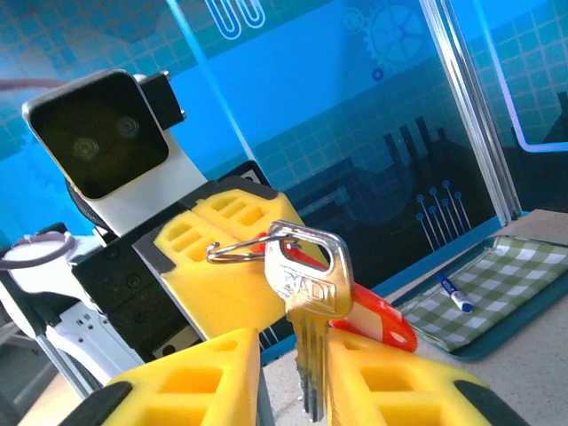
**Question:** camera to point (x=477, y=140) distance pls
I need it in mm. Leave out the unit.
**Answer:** 801

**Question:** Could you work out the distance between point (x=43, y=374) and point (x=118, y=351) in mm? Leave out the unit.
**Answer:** 3514

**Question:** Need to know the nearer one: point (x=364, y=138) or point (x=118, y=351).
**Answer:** point (x=118, y=351)

